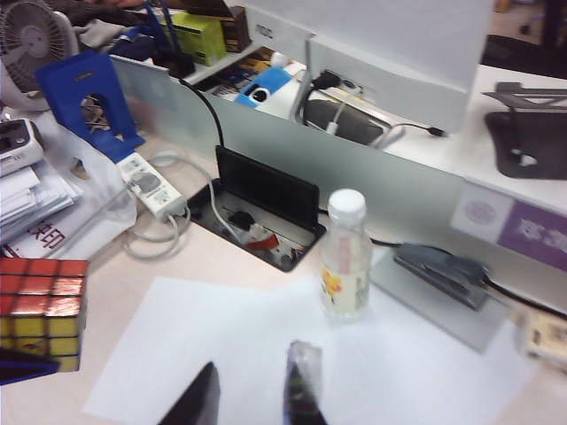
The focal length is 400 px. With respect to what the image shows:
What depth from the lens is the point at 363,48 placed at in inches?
26.61

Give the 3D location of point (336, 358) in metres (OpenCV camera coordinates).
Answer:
(0.063, 0.196, 0.538)

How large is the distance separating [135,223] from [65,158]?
21.8cm

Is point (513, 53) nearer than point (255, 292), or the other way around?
point (255, 292)

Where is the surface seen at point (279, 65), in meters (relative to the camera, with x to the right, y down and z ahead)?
(-0.023, -0.362, 1.007)

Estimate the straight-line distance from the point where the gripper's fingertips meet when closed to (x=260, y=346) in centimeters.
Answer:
48.5

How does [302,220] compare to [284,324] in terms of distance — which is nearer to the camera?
[284,324]

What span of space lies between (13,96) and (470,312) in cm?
94.1

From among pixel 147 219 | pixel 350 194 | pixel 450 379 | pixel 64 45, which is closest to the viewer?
pixel 350 194

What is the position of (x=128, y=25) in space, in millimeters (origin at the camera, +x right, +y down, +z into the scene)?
(-441, -513, 1117)

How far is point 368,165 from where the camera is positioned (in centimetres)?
59.7

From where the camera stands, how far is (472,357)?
0.528 meters

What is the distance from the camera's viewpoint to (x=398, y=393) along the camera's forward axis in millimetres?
501

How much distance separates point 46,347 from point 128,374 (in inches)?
11.76

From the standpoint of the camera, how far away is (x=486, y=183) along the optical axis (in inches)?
19.77

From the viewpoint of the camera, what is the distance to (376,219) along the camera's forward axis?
0.663 meters

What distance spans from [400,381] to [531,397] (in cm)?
15.4

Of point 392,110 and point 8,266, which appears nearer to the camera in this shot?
point 8,266

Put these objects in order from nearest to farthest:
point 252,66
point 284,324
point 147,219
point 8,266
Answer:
point 8,266 < point 284,324 < point 147,219 < point 252,66

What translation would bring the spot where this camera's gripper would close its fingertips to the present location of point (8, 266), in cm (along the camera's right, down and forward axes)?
(-19.6, 0.3, 20.0)

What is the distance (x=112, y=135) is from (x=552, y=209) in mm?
845

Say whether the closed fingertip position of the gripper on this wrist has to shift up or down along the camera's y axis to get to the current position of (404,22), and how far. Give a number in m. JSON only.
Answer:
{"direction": "up", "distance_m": 0.312}

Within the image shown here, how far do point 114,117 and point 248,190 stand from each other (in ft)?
1.177

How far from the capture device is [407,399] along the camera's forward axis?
0.495 m

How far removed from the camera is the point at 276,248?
68.2cm

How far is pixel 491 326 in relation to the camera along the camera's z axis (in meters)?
0.554

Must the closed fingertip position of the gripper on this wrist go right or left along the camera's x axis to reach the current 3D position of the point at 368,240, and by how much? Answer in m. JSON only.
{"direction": "right", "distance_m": 0.107}
